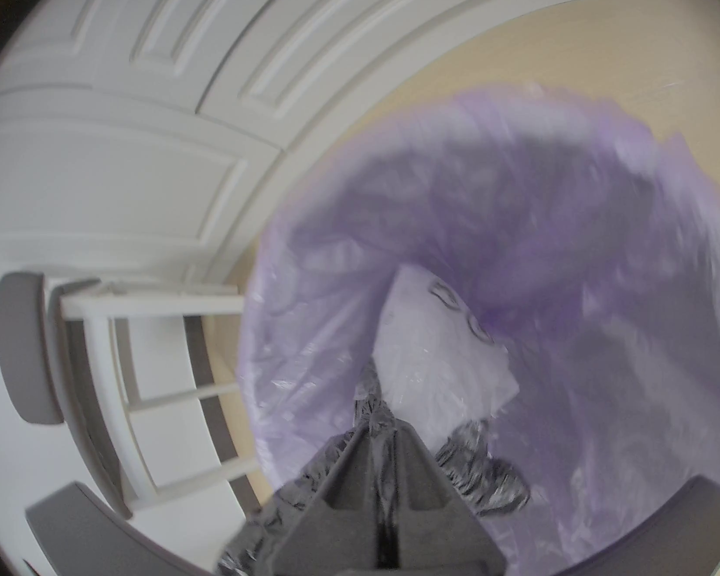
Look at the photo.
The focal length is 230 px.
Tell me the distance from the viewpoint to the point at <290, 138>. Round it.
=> 39 centimeters, roughly.
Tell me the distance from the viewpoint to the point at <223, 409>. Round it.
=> 90 centimeters, roughly.
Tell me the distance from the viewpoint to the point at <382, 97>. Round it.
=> 36 centimeters, roughly.
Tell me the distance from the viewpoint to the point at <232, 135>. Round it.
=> 33 centimeters, roughly.
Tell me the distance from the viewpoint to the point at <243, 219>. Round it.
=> 55 centimeters, roughly.
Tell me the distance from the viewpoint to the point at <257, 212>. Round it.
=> 55 centimeters, roughly.
